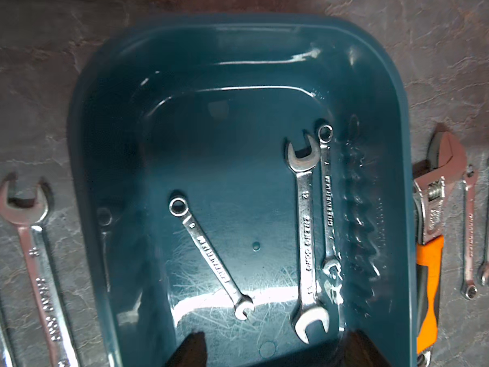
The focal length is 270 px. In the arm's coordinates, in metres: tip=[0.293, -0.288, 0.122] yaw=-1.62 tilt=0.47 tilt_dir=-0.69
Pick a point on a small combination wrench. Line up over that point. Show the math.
Small combination wrench: at (212, 257)
Where the gripper would land: (233, 250)
Gap right in the picture ≈ -0.015 m
Gap up in the picture ≈ -0.002 m
Picture right, in the arm's axes = (cos(yaw), sin(yaw)) = (cos(-1.62), sin(-1.62)) = (-0.049, -0.999)
Picture up, in the arm's axes = (-sin(yaw), cos(yaw)) = (0.999, -0.049)
Move = gap right * picture right + gap up * picture up = -0.015 * (-0.049, -0.999) + (-0.002) * (0.999, -0.049) = (-0.001, 0.015) m
Target = tip + move = (0.293, -0.288) + (-0.001, 0.015) = (0.292, -0.273) m
Length of the move = sqrt((-0.001)^2 + 0.015^2) = 0.015 m
Lined up before the move (within 0.02 m)? 0.015 < 0.02, so yes
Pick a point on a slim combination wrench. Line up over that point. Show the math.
Slim combination wrench: at (328, 200)
Where the gripper would land: (233, 250)
Gap right in the picture ≈ 0.073 m
Gap up in the picture ≈ 0.032 m
Picture right, in the arm's axes = (cos(yaw), sin(yaw)) = (cos(-1.62), sin(-1.62)) = (-0.049, -0.999)
Picture up, in the arm's axes = (-sin(yaw), cos(yaw)) = (0.999, -0.049)
Move = gap right * picture right + gap up * picture up = 0.073 * (-0.049, -0.999) + 0.032 * (0.999, -0.049) = (0.028, -0.074) m
Target = tip + move = (0.293, -0.288) + (0.028, -0.074) = (0.321, -0.362) m
Length of the move = sqrt(0.028^2 + (-0.074)^2) = 0.079 m
Lined up before the move (within 0.02 m)? 0.079 >= 0.02, so no
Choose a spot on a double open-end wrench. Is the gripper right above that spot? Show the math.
Double open-end wrench: at (306, 239)
Where the gripper would land: (233, 250)
Gap right in the picture ≈ 0.054 m
Gap up in the picture ≈ 0.005 m
Picture right, in the arm's axes = (cos(yaw), sin(yaw)) = (cos(-1.62), sin(-1.62)) = (-0.049, -0.999)
Picture up, in the arm's axes = (-sin(yaw), cos(yaw)) = (0.999, -0.049)
Move = gap right * picture right + gap up * picture up = 0.054 * (-0.049, -0.999) + 0.005 * (0.999, -0.049) = (0.002, -0.054) m
Target = tip + move = (0.293, -0.288) + (0.002, -0.054) = (0.295, -0.342) m
Length of the move = sqrt(0.002^2 + (-0.054)^2) = 0.054 m
Lined up (within 0.02 m)? 0.054 >= 0.02, so no
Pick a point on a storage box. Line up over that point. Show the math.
Storage box: at (401, 117)
Where the gripper would land: (233, 250)
Gap right in the picture ≈ 0.084 m
Gap up in the picture ≈ 0.081 m
Picture right, in the arm's axes = (cos(yaw), sin(yaw)) = (cos(-1.62), sin(-1.62)) = (-0.049, -0.999)
Picture up, in the arm's axes = (-sin(yaw), cos(yaw)) = (0.999, -0.049)
Move = gap right * picture right + gap up * picture up = 0.084 * (-0.049, -0.999) + 0.081 * (0.999, -0.049) = (0.077, -0.088) m
Target = tip + move = (0.293, -0.288) + (0.077, -0.088) = (0.370, -0.376) m
Length of the move = sqrt(0.077^2 + (-0.088)^2) = 0.117 m
Lined up before the move (within 0.02 m)? 0.117 >= 0.02, so no
